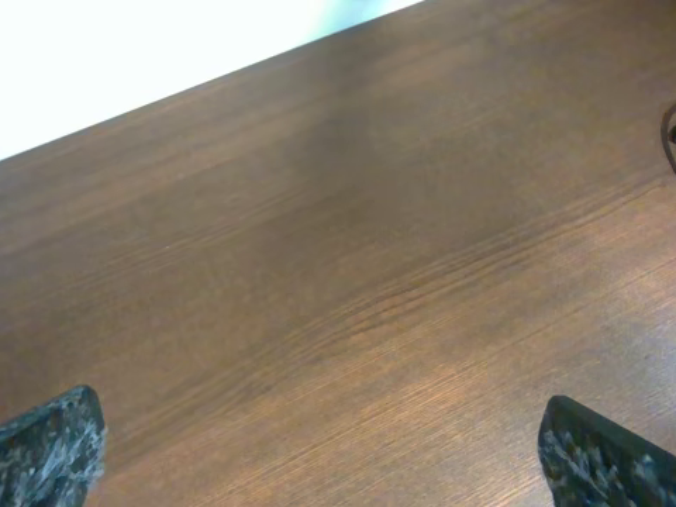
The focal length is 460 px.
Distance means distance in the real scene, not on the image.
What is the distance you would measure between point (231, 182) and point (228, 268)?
0.114 metres

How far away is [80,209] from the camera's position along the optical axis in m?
0.522

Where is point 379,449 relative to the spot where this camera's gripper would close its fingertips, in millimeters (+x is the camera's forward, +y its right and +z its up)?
(287, 37, -131)

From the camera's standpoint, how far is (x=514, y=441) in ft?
1.252

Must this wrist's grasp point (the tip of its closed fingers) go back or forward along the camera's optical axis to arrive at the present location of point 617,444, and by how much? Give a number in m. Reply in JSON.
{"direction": "back", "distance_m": 0.021}

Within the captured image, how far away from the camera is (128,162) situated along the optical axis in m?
0.553

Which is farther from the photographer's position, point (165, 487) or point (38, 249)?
point (38, 249)

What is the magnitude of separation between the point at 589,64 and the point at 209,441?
637 mm

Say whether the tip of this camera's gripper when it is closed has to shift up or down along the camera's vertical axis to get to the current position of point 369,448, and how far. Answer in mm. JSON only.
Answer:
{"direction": "down", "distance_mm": 130}

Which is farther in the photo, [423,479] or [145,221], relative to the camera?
[145,221]

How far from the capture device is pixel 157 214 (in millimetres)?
513

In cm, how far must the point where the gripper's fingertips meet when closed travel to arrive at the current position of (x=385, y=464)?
31.8

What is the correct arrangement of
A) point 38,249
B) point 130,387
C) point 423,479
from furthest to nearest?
1. point 38,249
2. point 130,387
3. point 423,479

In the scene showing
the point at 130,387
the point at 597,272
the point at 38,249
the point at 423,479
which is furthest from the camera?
the point at 38,249

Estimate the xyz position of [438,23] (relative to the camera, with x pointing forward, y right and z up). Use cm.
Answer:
(65.6, 14.4, 33.1)

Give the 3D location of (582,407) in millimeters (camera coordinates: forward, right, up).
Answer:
(87, 46, -29)

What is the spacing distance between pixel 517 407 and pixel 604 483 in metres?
0.348

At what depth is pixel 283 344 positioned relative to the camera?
0.432 metres

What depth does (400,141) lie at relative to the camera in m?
0.550

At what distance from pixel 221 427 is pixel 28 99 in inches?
17.44

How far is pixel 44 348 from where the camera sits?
44.0 cm

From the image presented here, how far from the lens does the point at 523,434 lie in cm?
38.4

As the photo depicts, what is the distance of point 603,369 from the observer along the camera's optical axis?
407 mm

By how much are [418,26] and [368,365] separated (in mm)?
497

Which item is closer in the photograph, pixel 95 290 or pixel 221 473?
pixel 221 473

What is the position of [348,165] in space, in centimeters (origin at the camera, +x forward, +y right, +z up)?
(53.5, 1.2, 10.3)

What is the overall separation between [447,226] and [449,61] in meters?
0.264
